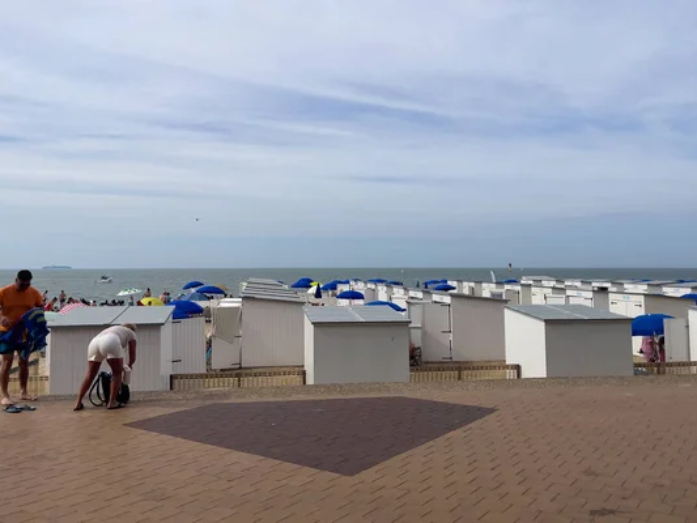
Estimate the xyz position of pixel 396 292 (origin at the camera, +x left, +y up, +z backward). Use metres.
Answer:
(-2.16, -1.38, -26.76)

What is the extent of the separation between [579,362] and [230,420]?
21.9 feet

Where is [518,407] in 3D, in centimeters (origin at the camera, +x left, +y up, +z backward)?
(-214, -184, -756)

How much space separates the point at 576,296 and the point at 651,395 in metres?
13.9

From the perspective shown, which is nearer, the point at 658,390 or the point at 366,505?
the point at 366,505

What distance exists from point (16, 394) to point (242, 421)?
4.15m

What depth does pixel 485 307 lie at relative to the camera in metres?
17.6

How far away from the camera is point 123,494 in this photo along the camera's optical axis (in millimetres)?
4511

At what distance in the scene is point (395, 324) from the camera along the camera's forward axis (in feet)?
35.8

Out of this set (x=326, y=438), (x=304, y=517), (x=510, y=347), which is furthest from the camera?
(x=510, y=347)

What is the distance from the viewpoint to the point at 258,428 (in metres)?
6.50

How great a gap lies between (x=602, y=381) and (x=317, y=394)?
448 centimetres

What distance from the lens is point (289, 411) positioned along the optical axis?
7320 millimetres

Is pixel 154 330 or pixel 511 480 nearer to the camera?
pixel 511 480

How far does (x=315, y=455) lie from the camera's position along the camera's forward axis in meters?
5.56

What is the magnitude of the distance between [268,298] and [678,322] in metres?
9.87

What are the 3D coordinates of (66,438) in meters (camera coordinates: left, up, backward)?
(2.85, -1.79, -5.96)

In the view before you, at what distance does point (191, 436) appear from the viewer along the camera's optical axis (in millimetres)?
6157

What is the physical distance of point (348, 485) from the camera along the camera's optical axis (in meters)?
4.79

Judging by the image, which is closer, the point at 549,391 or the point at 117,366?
the point at 117,366

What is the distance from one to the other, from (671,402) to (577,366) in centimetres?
281

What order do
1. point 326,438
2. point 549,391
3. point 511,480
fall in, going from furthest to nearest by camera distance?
point 549,391 → point 326,438 → point 511,480

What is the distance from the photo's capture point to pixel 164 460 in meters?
5.34
